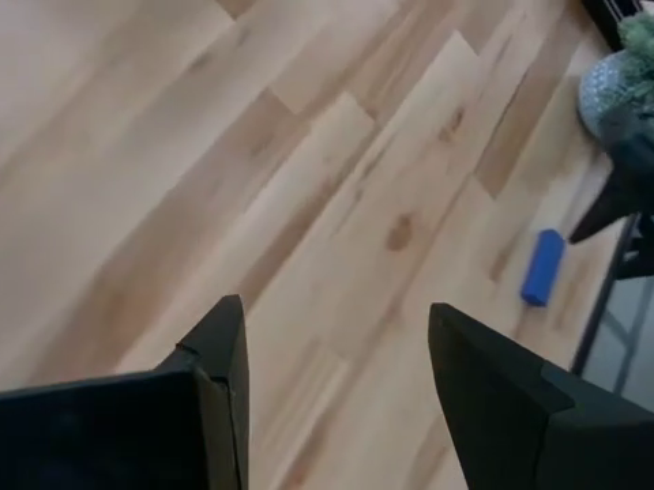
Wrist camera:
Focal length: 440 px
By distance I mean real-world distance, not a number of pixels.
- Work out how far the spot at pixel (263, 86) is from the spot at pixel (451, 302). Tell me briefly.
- 9.1 inches or so.
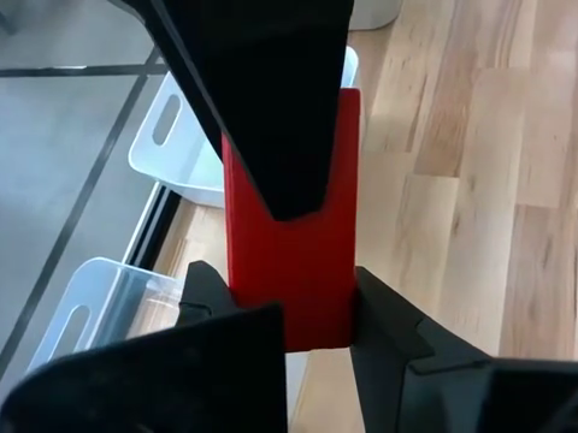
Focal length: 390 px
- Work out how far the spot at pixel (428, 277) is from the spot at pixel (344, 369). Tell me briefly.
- 3.8 inches or so.
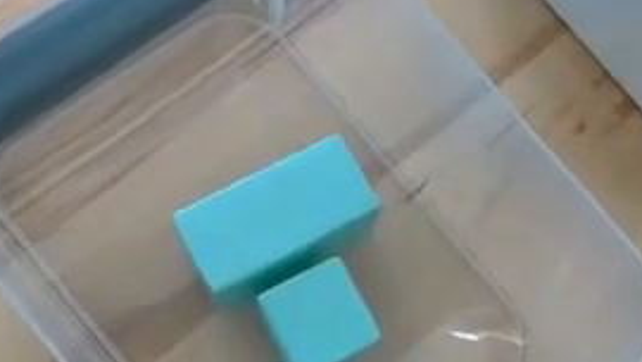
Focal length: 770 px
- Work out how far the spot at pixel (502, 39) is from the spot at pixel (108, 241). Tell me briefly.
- 6.7 inches or so.
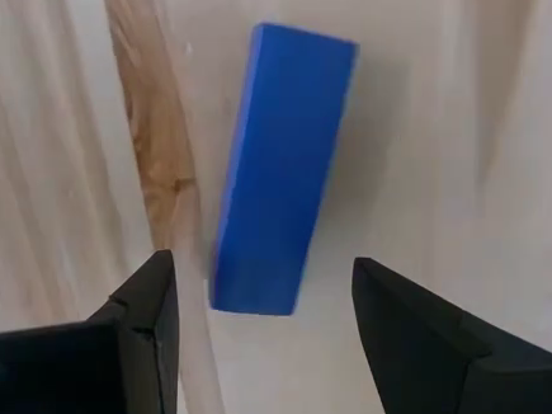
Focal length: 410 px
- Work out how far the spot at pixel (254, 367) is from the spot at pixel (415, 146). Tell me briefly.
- 3.6 inches or so.
